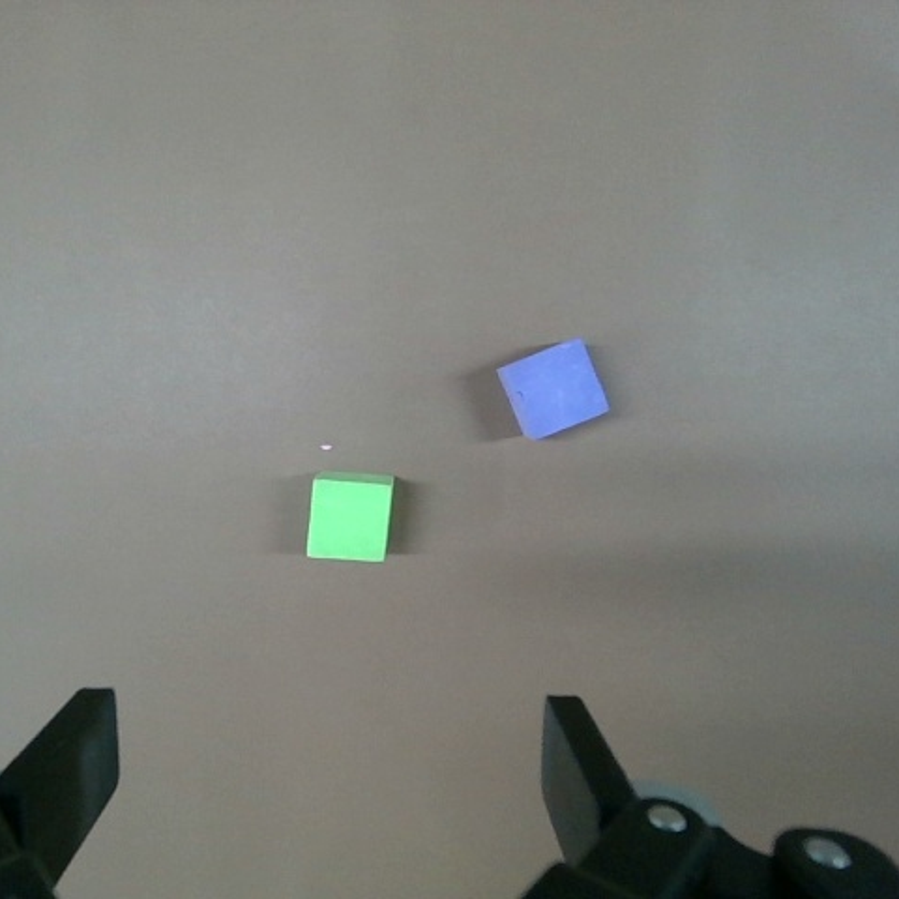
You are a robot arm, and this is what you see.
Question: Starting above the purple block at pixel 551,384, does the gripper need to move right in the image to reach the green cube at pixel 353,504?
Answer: no

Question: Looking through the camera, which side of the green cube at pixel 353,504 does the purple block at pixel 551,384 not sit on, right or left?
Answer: left

